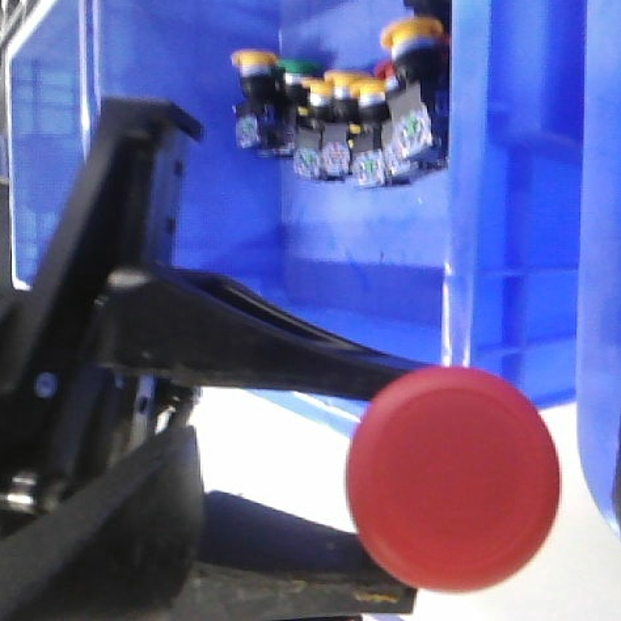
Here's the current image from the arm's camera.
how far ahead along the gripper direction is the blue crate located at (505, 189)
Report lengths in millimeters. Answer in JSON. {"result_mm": 99}
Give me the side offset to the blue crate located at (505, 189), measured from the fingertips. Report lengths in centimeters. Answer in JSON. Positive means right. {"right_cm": 3.2}
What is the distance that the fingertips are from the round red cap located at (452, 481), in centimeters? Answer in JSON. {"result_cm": 1.3}
